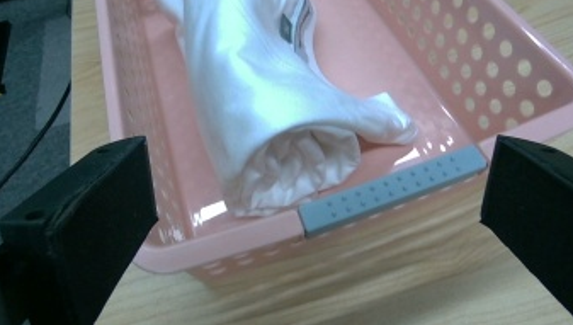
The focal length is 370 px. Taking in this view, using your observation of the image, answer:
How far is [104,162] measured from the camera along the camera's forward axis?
0.080 metres

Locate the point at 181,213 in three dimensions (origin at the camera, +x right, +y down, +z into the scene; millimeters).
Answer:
(-65, 31, 228)

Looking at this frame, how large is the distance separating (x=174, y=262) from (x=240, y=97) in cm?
7.2

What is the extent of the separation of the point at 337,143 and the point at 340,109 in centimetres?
2.3

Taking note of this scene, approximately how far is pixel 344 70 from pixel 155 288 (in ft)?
0.652

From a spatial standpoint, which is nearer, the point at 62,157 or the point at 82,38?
the point at 82,38

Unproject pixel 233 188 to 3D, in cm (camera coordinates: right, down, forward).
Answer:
(-2.6, 1.2, 18.0)

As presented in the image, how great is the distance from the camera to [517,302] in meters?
0.199

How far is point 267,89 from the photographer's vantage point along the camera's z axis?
6.27 inches

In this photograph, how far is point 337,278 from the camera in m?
0.210

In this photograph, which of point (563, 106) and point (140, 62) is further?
point (140, 62)

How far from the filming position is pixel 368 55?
0.947 feet

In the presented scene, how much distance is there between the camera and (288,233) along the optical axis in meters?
0.139

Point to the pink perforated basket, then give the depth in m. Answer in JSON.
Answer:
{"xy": [526, 108], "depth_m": 0.194}

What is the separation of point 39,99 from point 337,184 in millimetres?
1186

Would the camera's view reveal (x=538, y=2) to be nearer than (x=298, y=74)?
No

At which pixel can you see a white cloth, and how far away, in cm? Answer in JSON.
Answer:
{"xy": [269, 108], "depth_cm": 15.5}

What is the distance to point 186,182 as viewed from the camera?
243mm

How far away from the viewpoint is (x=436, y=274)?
20.8cm
